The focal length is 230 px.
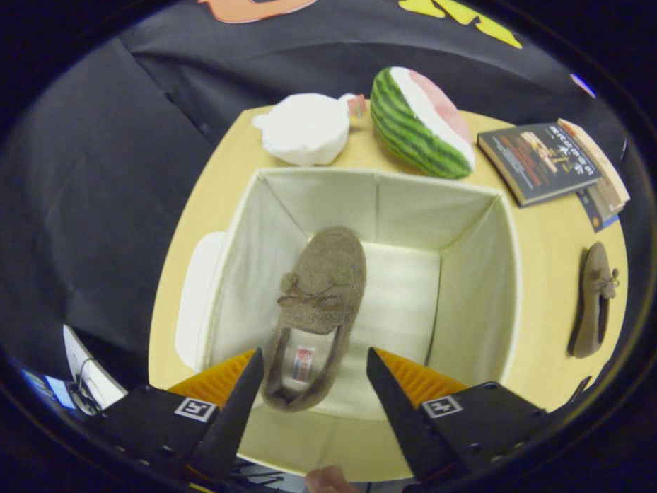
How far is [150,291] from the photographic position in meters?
0.72

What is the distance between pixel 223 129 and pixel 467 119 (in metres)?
0.81

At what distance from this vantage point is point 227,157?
44.4cm

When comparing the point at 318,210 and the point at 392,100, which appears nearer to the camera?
the point at 318,210

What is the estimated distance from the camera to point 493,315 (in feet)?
0.40

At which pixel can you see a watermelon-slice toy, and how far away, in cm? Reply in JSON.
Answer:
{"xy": [421, 124], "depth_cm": 24.0}

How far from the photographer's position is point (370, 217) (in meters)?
0.22

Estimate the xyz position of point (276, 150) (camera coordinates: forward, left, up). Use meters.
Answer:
(0.318, 0.079, 0.172)

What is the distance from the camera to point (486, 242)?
0.15 meters

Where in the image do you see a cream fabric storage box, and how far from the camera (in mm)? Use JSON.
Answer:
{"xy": [484, 277], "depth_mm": 149}

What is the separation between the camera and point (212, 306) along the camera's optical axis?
0.14 metres

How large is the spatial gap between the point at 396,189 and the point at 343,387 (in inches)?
9.95

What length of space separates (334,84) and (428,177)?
456 mm

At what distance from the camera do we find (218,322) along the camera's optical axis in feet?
0.45

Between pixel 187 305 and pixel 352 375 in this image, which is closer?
pixel 352 375

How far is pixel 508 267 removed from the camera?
0.11 metres

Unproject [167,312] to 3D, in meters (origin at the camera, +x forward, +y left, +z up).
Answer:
(0.303, 0.275, -0.128)

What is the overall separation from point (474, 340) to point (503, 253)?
0.260 feet

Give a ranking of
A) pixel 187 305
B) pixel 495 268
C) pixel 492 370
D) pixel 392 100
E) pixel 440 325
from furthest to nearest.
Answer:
1. pixel 187 305
2. pixel 392 100
3. pixel 440 325
4. pixel 495 268
5. pixel 492 370
